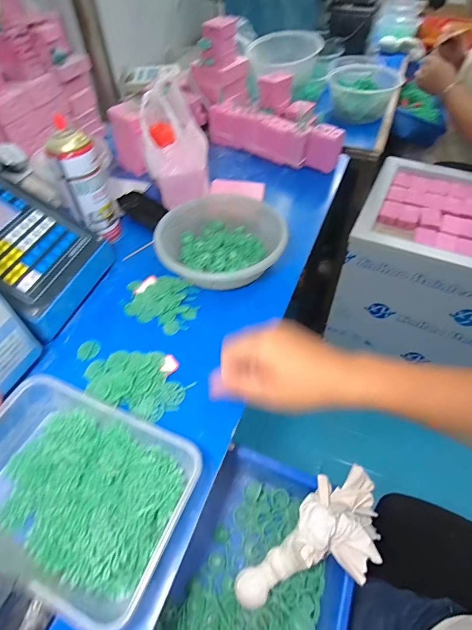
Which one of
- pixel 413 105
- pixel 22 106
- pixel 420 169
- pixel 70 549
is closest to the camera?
pixel 70 549

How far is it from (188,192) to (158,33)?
35.57 inches

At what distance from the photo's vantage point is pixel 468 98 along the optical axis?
0.902m

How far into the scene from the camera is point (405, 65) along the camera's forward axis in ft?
3.631

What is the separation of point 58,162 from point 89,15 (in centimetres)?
49.7

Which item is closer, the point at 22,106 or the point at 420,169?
the point at 22,106

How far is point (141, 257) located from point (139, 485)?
0.345m

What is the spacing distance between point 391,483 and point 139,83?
1.306m

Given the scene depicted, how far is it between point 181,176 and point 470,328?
2.473ft

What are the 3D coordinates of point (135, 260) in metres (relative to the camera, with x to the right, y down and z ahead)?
(-0.158, -0.087, 0.555)

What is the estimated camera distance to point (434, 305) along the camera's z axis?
0.848 metres

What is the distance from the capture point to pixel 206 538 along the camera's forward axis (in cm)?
44.3

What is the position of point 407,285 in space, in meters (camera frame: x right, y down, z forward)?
(0.411, -0.071, 0.840)

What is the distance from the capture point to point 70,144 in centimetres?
47.3

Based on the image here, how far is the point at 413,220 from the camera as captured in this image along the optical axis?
87.4cm

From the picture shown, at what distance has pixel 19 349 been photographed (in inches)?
15.60

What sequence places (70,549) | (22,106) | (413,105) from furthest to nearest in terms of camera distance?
(413,105), (22,106), (70,549)

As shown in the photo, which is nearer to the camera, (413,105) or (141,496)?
(141,496)

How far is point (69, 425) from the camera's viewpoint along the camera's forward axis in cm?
37.2

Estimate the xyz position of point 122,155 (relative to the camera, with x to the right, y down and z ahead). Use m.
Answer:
(-0.226, -0.317, 0.700)

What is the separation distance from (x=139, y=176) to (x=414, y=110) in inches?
39.15

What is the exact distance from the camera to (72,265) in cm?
47.5

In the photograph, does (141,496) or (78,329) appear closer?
(141,496)
